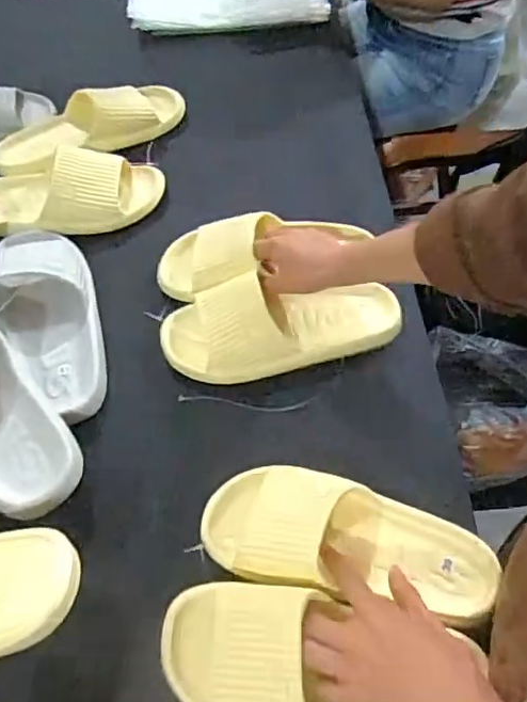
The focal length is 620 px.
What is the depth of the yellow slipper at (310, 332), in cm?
65.3
